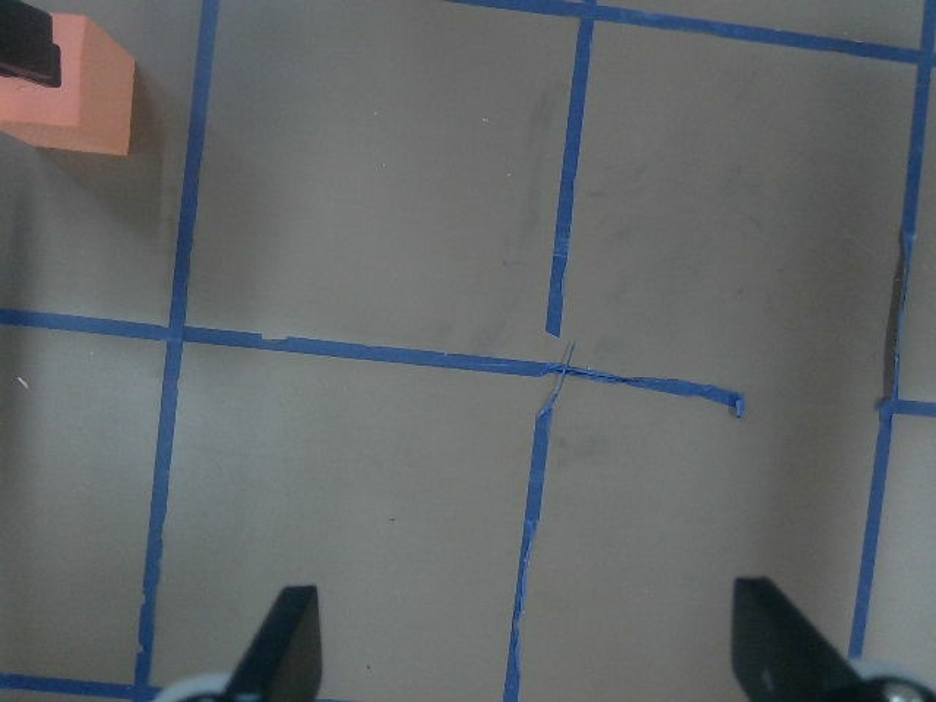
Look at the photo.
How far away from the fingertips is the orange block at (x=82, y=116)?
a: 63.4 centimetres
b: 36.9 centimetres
b

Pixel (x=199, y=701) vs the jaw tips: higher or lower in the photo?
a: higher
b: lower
b

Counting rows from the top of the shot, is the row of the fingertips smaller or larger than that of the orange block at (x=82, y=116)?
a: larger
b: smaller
a

